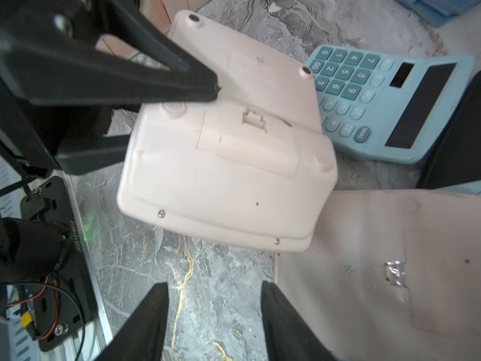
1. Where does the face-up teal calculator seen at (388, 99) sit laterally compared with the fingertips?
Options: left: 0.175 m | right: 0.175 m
right: 0.175 m
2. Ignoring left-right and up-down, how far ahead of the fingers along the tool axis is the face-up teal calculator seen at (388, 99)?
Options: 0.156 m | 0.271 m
0.156 m
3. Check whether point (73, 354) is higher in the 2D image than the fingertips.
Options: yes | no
no
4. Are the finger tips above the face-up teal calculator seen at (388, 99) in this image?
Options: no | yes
no
